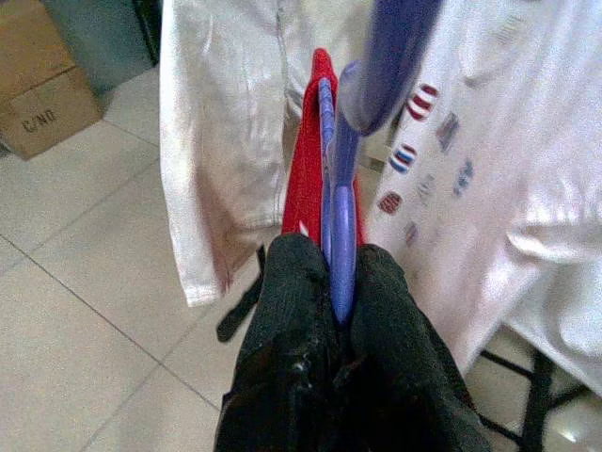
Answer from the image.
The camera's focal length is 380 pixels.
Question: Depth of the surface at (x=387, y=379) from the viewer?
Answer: 60 mm or so.

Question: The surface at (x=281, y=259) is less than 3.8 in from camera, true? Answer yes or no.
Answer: Yes

